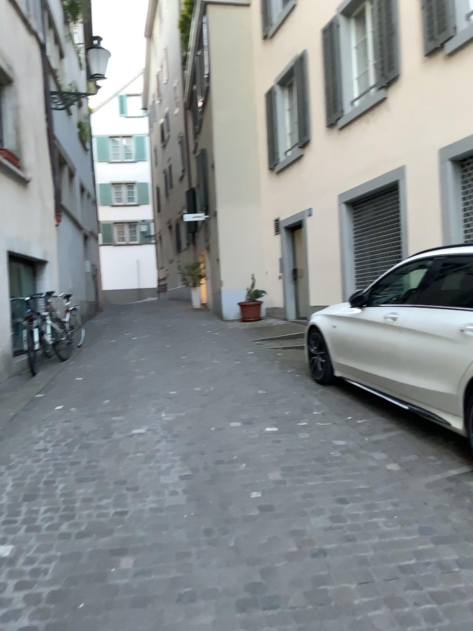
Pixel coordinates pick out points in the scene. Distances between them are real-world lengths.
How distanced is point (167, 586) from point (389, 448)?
2.06 metres

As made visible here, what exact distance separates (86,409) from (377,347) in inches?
107

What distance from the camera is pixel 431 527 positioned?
267 centimetres

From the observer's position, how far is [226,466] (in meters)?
3.53

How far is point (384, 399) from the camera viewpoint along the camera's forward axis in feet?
14.7

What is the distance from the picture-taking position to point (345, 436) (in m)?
4.03

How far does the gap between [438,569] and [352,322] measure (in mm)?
2730

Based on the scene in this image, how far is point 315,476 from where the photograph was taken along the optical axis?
334cm

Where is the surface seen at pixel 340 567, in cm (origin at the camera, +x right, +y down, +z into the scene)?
(47, 116, 236)

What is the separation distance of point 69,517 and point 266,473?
123 centimetres

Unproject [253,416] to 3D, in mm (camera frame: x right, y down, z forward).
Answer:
(162, 954, 4633)

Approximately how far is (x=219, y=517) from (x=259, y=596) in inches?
26.8

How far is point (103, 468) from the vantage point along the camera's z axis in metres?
3.51

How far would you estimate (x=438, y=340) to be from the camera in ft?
11.9

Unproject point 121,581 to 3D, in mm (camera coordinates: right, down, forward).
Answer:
(-499, 1186, 2277)

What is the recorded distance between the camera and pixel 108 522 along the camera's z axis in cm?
279

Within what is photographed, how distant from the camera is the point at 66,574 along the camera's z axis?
2344mm
